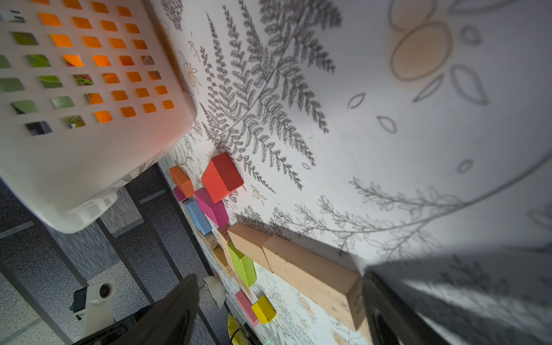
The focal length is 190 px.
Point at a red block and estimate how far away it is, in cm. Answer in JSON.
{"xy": [221, 177], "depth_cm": 15.6}
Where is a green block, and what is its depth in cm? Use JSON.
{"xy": [244, 270], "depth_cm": 23.8}
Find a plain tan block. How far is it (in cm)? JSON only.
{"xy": [328, 283], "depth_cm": 10.4}
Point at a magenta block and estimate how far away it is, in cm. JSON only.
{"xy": [213, 210], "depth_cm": 22.9}
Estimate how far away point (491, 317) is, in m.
0.063
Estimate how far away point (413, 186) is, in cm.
6.4
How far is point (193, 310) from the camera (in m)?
0.091
